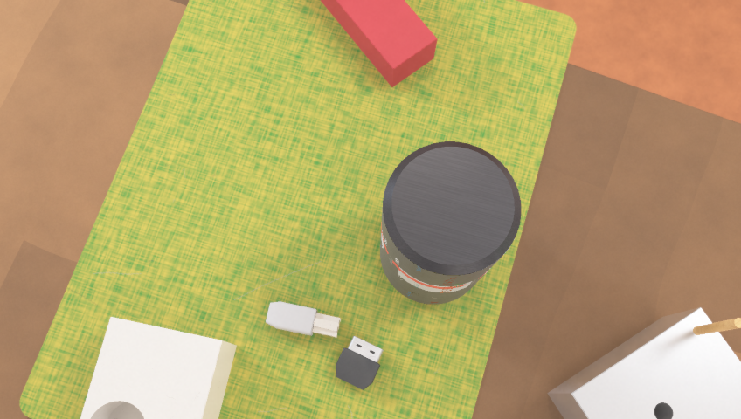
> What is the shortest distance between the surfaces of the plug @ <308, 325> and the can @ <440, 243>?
38 millimeters
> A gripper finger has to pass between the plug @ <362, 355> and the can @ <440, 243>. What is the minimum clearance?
35 millimeters
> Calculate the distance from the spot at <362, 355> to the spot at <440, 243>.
128 millimeters
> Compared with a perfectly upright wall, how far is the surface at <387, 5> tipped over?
90 deg
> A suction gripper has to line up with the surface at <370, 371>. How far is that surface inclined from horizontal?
1 deg
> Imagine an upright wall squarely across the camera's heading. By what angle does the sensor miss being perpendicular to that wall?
14 deg
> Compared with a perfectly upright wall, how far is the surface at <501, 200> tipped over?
90 deg
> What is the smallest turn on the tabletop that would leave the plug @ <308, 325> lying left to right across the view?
12 deg
